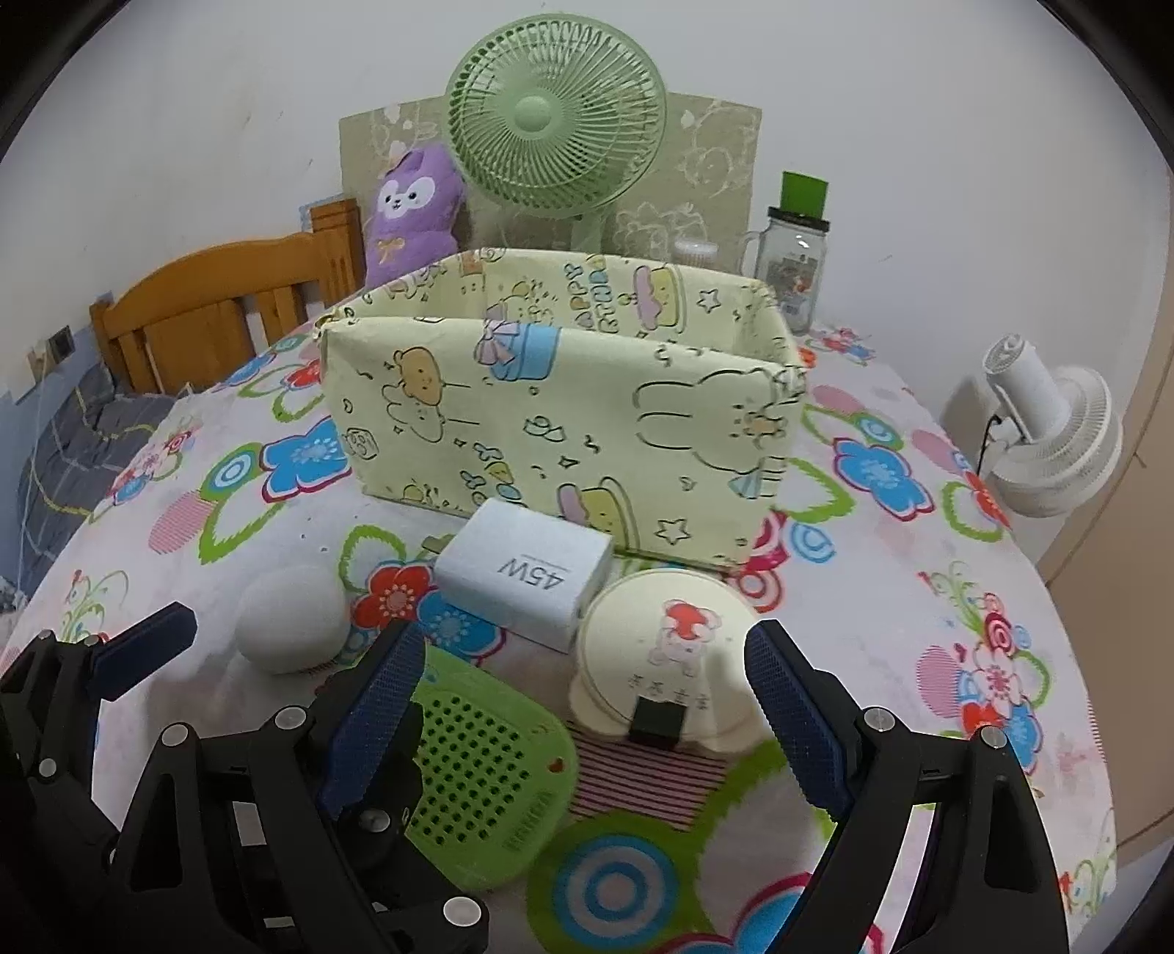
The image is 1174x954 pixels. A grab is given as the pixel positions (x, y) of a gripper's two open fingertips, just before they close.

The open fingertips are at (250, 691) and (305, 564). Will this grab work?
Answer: Yes

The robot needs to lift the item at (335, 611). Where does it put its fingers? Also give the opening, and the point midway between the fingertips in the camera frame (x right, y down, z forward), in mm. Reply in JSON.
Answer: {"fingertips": [[233, 680], [360, 573]], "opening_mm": 77, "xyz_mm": [-119, 51, 155]}

